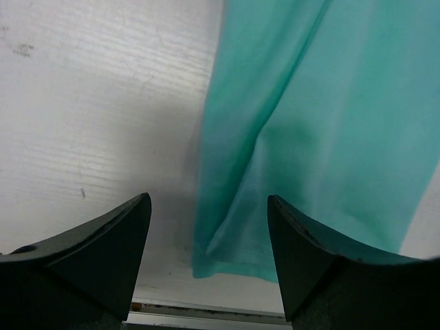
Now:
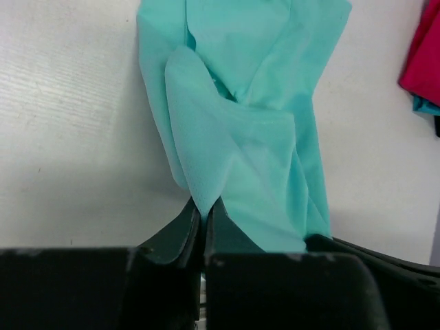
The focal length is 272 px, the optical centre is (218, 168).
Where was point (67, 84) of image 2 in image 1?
[199, 29]
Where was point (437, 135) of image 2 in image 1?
out of view
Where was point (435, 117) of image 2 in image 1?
out of view
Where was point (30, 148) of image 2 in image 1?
[147, 120]
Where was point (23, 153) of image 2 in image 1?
[138, 127]
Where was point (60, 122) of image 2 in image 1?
[186, 85]
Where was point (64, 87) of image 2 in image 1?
[195, 33]
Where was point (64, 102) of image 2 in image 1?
[192, 56]
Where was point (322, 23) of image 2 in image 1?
out of view
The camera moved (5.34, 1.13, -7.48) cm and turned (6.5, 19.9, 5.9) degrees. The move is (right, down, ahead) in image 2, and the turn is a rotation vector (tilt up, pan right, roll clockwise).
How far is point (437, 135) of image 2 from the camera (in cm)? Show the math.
Same point in image 1: out of view, so can't triangulate
Estimated depth ≈ 54.3 cm
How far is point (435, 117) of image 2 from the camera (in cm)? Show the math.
Same point in image 1: out of view, so can't triangulate
Estimated depth ≈ 53.1 cm
